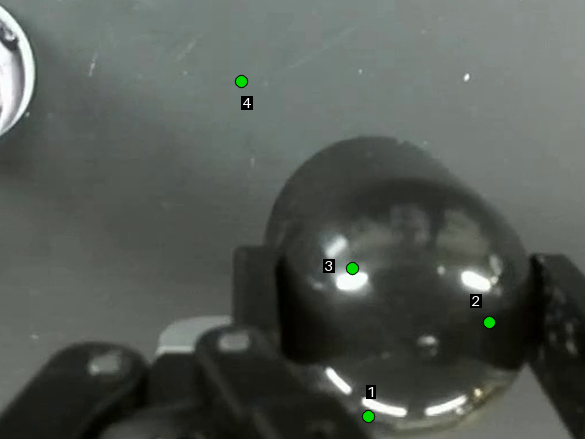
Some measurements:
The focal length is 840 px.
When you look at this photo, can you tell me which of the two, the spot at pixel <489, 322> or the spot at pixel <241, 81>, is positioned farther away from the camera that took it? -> The spot at pixel <241, 81>
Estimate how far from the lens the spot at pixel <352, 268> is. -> 152 millimetres
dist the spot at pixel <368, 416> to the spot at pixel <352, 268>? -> 29 millimetres
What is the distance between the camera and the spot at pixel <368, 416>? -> 157 millimetres
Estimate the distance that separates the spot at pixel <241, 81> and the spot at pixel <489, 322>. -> 159 millimetres
